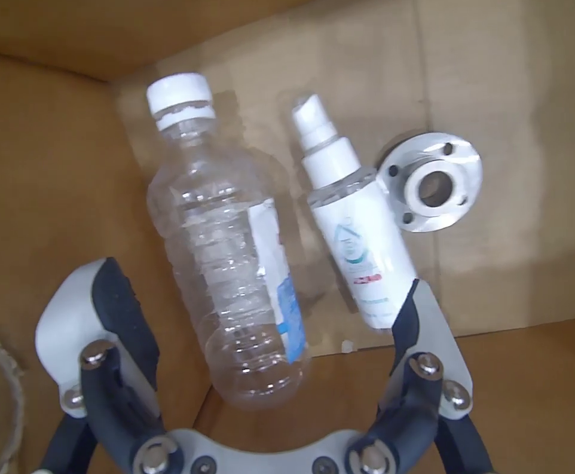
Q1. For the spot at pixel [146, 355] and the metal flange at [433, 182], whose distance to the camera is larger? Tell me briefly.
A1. The more distant is the metal flange at [433, 182].

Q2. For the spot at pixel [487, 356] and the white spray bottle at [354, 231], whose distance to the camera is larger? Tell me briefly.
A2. The more distant is the spot at pixel [487, 356].

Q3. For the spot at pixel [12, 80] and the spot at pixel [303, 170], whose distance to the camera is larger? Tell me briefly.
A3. The more distant is the spot at pixel [303, 170].

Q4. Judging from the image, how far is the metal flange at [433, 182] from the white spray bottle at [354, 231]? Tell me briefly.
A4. 5.6 centimetres or so.

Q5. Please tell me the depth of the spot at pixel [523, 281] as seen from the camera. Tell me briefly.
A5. That's 19.0 centimetres.

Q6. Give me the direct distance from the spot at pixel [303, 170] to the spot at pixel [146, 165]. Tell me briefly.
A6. Estimated: 10.6 centimetres.

